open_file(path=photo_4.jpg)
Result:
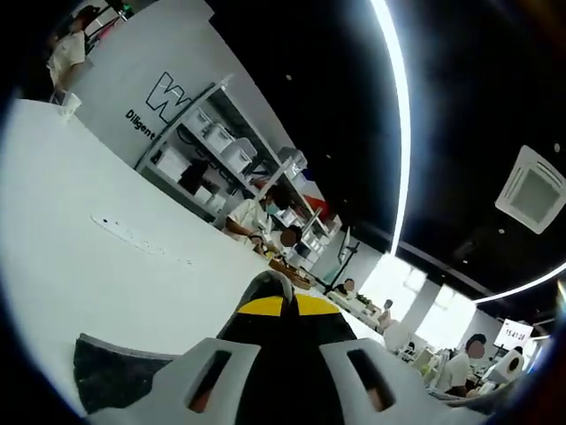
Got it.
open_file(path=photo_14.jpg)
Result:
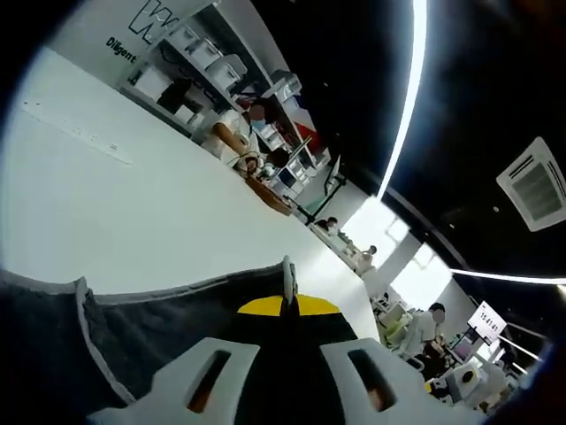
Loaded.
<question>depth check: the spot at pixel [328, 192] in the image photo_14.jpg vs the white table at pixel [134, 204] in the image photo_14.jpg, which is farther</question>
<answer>spot at pixel [328, 192] in the image photo_14.jpg</answer>
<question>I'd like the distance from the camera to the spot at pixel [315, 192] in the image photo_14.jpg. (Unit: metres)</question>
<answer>5.59</answer>
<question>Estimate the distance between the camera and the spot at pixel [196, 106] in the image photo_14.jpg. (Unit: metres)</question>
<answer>1.95</answer>
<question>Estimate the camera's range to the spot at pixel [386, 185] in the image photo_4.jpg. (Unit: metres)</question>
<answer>2.94</answer>
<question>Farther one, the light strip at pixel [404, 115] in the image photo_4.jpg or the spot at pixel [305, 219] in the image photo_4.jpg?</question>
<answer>spot at pixel [305, 219] in the image photo_4.jpg</answer>
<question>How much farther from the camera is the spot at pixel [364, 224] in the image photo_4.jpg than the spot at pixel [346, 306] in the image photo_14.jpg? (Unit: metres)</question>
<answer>4.38</answer>
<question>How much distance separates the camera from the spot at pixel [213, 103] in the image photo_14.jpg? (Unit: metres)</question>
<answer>2.23</answer>
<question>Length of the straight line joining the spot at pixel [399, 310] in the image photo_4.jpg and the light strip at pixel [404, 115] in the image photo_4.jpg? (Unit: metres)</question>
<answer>5.31</answer>
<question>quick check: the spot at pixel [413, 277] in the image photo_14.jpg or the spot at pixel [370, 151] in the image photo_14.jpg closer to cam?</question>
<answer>spot at pixel [370, 151] in the image photo_14.jpg</answer>
